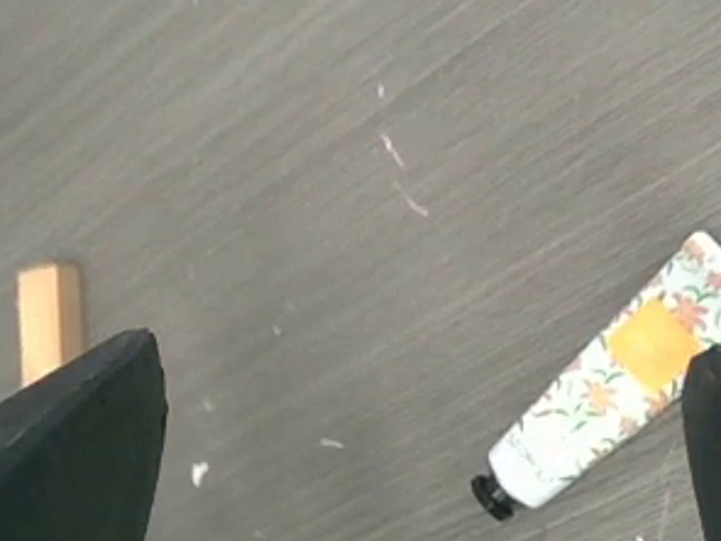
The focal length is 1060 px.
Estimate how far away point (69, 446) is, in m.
0.113
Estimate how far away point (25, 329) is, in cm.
46.3
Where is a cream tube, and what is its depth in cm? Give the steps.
Position in the image: (702, 307)
Endpoints: (585, 351), (654, 417)
Apparent size = sqrt((654 - 585)**2 + (417 - 351)**2) = 95 px
Actual size ~ 3.0 cm
Distance = focal length * actual size / apparent size = 1060 * 3.0 / 95 = 33.5 cm
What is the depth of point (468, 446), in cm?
37.7
